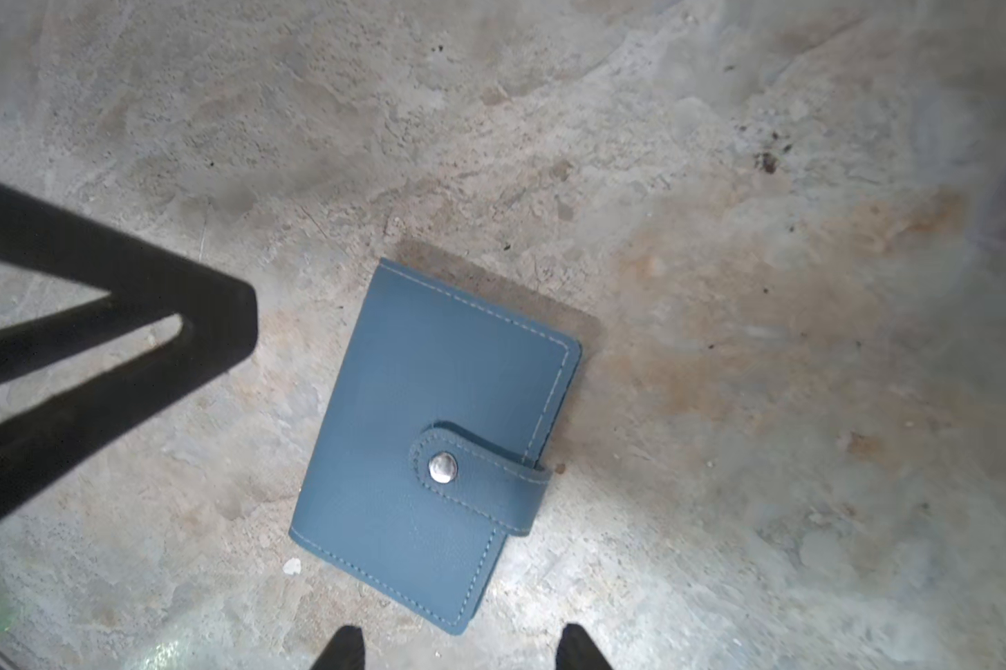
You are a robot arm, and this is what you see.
To fit around the slate-blue card holder located at x=455, y=376, the fingers should spread 8.1 centimeters.
Seen from the camera, the slate-blue card holder located at x=455, y=376 lies at a depth of 15.6 centimeters.
